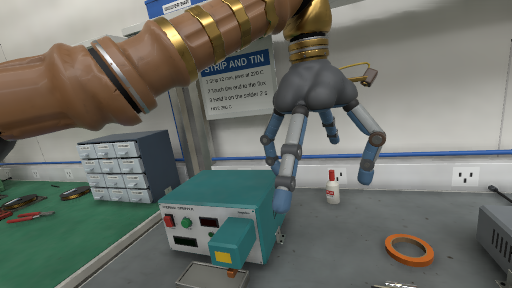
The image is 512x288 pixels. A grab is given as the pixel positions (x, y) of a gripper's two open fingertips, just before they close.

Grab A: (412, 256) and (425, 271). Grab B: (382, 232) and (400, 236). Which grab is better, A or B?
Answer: A

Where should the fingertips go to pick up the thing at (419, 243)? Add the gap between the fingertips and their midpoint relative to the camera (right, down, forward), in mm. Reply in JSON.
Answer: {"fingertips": [[379, 243], [399, 248]], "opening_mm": 36, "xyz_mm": [291, 223, 481]}

